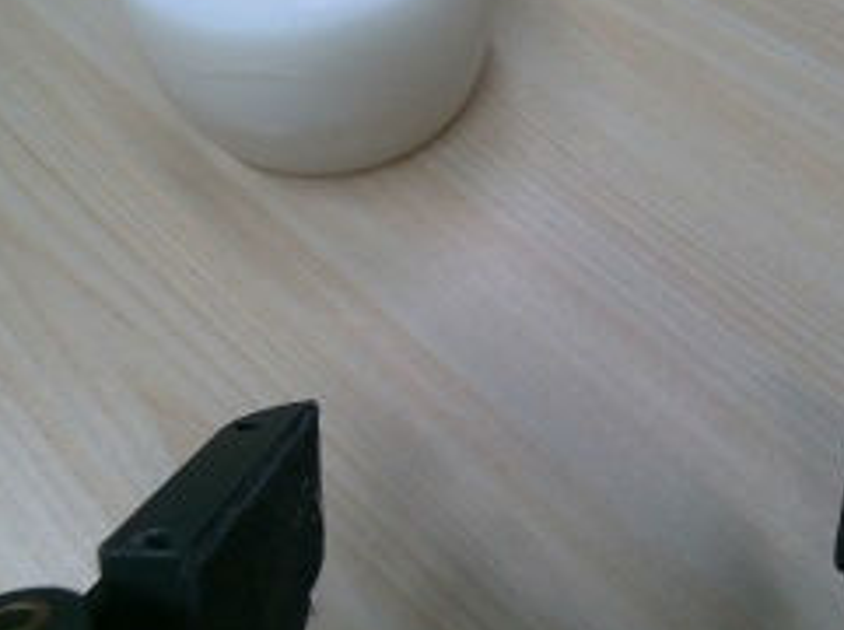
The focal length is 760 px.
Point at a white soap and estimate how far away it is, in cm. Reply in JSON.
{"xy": [313, 64], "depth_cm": 11.9}
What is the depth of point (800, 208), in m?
0.145
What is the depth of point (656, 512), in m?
0.125
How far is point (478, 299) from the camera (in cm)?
13.9
